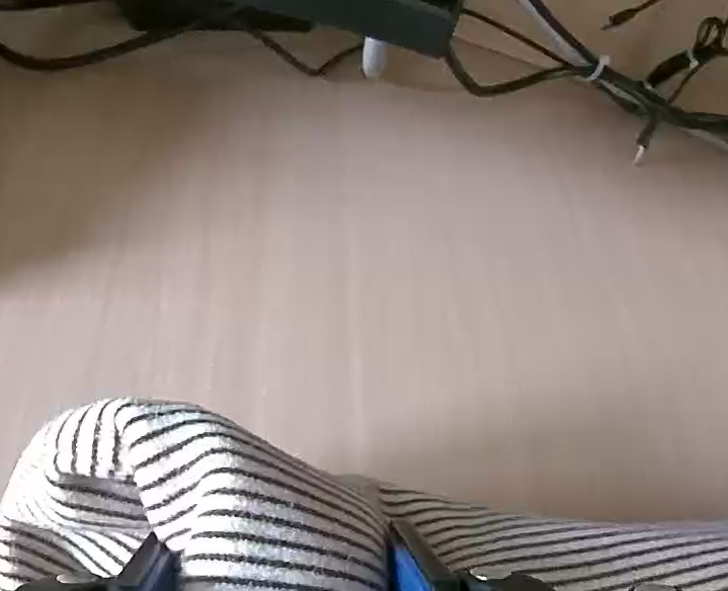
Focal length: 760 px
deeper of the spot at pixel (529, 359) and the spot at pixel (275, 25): the spot at pixel (275, 25)
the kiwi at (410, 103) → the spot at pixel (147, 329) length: no kiwi in this image
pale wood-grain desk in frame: yes
